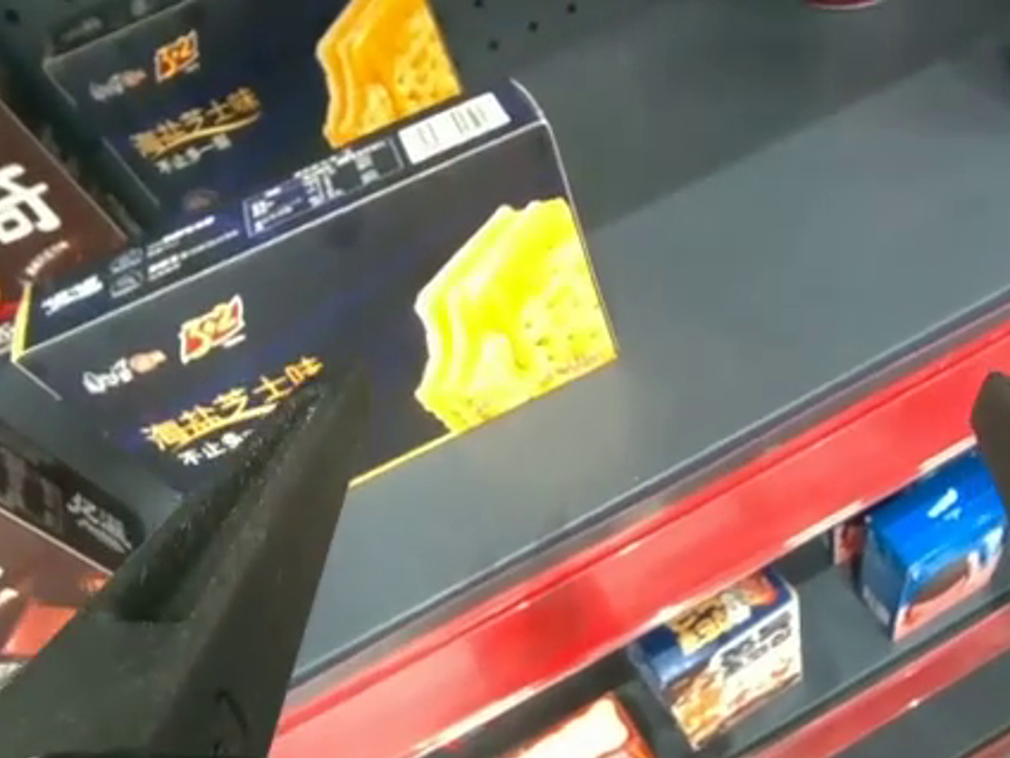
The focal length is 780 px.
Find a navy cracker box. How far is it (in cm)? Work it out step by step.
Position in the image: (396, 270)
Edges: (98, 423), (571, 216)
Size in pixels = sqrt((571 - 98)^2 + (423 - 216)^2) = 516 px
Real size ≈ 15.7 cm
Distance from the camera = focal length * real size / size in pixels = 780 * 15.7 / 516 = 23.7 cm
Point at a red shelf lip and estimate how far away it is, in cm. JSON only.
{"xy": [389, 711], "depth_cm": 26.2}
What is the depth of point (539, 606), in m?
0.265
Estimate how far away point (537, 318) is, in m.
0.274
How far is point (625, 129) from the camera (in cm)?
39.2
